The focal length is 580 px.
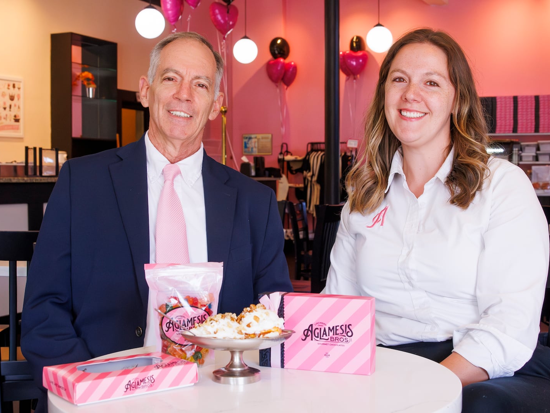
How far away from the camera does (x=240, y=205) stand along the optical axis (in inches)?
70.8

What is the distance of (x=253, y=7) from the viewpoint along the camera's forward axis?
1047 cm

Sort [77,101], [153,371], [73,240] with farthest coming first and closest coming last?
[77,101] > [73,240] > [153,371]

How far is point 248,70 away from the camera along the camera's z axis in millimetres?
10546

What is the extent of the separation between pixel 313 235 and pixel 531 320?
5.03m

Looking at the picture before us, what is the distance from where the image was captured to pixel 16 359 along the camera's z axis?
182 cm

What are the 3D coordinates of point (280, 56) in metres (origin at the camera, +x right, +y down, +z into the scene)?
(0.11, -2.63, 10.14)

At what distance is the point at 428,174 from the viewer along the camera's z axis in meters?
1.79

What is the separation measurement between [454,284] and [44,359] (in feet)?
3.55

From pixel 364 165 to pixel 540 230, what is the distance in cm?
63

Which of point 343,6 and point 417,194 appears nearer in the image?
point 417,194

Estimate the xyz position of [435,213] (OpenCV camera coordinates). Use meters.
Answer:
(0.47, 0.02, 1.67)

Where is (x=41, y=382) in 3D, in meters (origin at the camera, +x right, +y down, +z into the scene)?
(-0.57, 0.43, 1.43)

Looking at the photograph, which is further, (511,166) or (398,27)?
(398,27)

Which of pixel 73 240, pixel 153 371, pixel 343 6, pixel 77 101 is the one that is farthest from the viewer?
pixel 343 6

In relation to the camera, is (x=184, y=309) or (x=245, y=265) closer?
(x=184, y=309)

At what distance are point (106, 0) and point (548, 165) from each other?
6.61 m

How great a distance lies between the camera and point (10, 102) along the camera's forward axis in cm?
752

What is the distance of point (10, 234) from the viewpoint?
1795mm

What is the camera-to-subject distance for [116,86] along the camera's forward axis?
28.0 feet

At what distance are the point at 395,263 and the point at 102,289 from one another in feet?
2.68

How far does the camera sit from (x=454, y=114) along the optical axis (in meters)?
1.79

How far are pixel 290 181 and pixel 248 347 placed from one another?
366 inches
